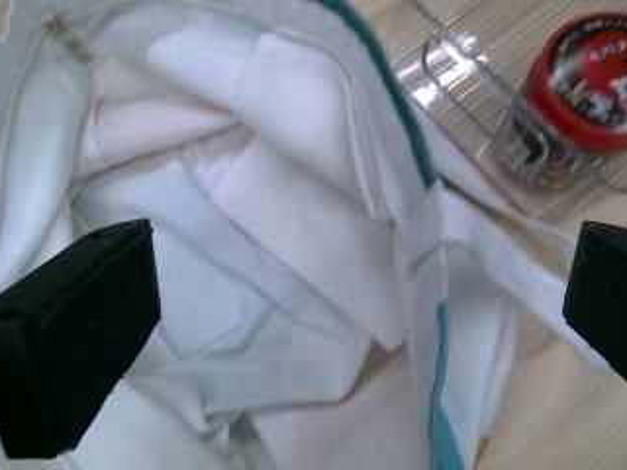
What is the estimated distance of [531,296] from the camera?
15.7 cm

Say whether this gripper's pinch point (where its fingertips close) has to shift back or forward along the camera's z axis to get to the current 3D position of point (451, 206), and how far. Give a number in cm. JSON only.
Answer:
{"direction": "forward", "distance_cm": 4.3}

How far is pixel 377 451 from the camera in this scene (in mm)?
181

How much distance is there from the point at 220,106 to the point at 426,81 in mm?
136

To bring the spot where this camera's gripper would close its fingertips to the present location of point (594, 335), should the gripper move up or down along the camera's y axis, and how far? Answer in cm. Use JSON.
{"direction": "down", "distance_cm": 1.8}

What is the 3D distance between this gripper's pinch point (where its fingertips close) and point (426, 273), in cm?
5.3

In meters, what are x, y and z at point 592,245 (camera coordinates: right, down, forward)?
(0.056, 0.002, 0.082)

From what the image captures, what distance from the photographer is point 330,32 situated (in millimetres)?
224

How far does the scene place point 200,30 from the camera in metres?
0.254

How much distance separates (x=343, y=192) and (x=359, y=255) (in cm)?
3.8

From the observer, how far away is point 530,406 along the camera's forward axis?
22.5cm

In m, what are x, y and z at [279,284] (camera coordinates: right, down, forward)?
(-0.020, 0.029, 0.252)

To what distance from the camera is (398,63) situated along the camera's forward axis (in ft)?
0.939

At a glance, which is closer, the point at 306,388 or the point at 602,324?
the point at 602,324

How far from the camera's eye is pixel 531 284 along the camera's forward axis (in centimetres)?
16.0

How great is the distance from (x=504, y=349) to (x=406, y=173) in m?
0.089

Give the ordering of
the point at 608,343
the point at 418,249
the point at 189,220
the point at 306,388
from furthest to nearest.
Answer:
the point at 189,220 > the point at 306,388 > the point at 418,249 > the point at 608,343

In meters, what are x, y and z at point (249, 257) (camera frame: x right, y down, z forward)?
(-0.038, 0.014, 0.260)

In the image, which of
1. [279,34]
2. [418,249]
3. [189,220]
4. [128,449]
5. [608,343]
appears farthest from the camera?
[189,220]

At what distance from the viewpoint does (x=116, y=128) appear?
0.264 metres

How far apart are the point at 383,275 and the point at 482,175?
0.094 m

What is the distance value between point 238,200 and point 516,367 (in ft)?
0.621

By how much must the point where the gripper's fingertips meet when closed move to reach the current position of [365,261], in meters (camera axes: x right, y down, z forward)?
(0.014, 0.013, 0.123)

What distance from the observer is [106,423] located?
0.191 meters

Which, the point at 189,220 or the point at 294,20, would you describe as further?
the point at 189,220

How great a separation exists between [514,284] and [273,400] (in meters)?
0.124

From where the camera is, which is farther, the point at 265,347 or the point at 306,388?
the point at 265,347
